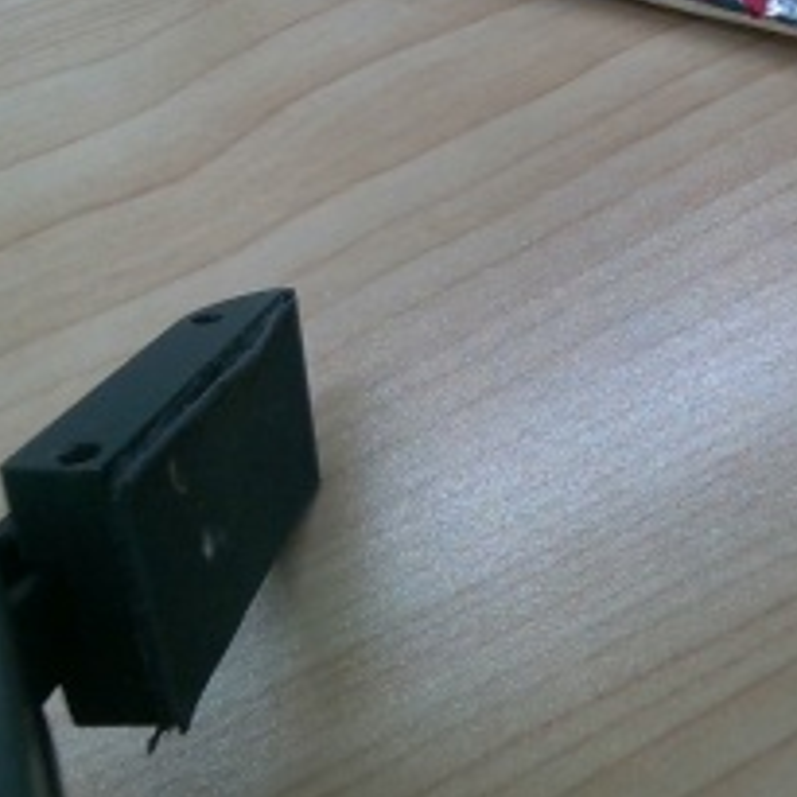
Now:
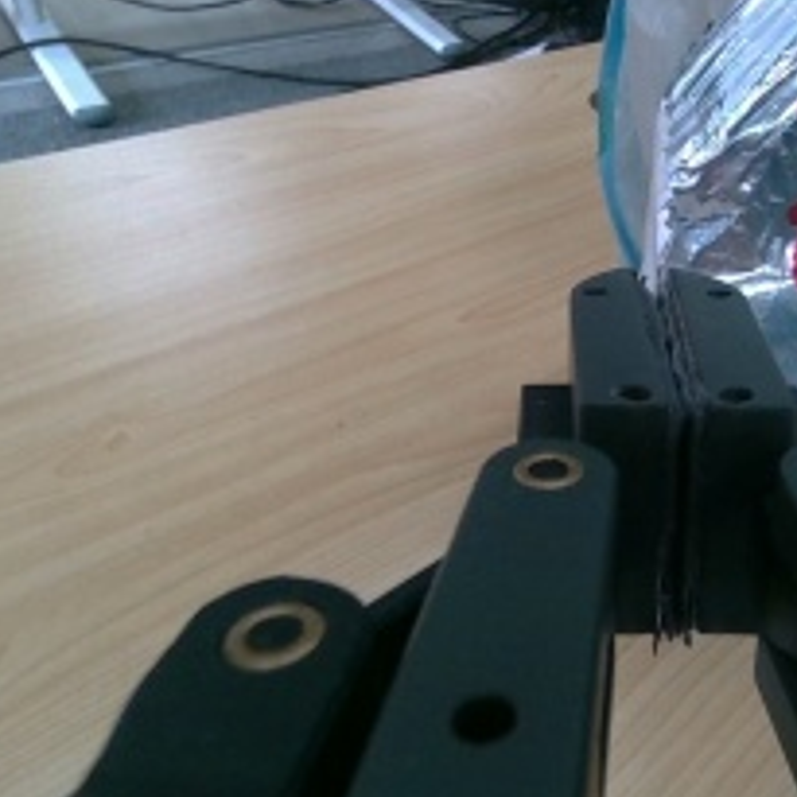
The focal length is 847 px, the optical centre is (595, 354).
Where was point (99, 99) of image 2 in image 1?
out of view
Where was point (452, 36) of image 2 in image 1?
out of view
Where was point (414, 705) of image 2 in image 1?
on the gripper
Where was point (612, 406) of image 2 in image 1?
on the gripper
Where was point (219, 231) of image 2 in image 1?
out of view
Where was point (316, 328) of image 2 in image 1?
out of view
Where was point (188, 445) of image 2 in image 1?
out of view
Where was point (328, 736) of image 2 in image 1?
on the gripper
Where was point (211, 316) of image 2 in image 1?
out of view
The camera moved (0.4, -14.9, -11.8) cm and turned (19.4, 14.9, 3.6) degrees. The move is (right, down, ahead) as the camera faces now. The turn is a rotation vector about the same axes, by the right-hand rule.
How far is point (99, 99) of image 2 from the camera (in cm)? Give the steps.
In image 1: out of view, so can't triangulate
Depth by eye ≈ 148.1 cm
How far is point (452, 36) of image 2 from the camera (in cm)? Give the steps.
In image 1: out of view, so can't triangulate
Depth by eye ≈ 193.7 cm
